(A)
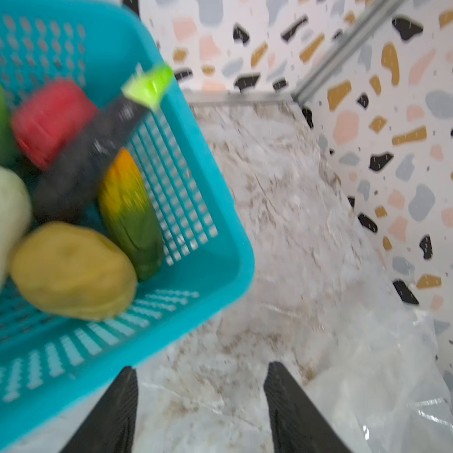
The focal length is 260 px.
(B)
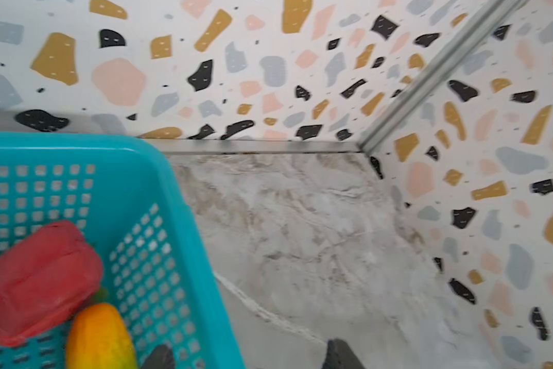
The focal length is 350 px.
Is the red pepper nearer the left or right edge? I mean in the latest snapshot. left
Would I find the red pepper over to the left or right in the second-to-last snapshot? left
